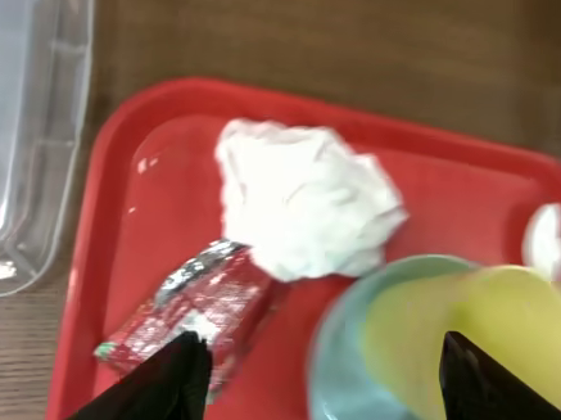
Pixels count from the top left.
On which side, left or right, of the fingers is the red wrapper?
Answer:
left
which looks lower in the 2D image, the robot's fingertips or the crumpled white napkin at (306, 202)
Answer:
the robot's fingertips
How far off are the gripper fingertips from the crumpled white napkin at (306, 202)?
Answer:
about 109 millimeters
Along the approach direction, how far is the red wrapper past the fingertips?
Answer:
about 87 millimeters
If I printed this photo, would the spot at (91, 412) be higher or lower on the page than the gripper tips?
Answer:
lower
